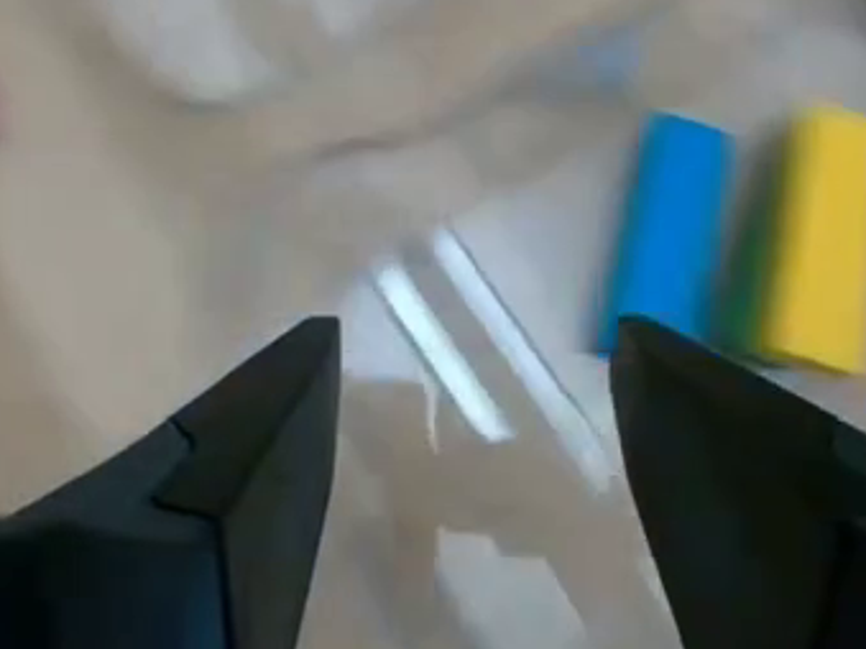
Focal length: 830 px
(1) If a robot that mixes up left and right were told to grab the one on the left in this view, which of the yellow block at (823, 238) or the blue block at (675, 231) would it grab?
Solution: The yellow block.
(2) Which side of the blue block at (675, 231) do I put my fingers on to slide it closer to the gripper, right or left, in the camera view?
Solution: Right.
(3) Which direction in the picture, right or left, would the yellow block at (823, 238) travel if it were pushed directly away from the gripper?
Solution: Right.
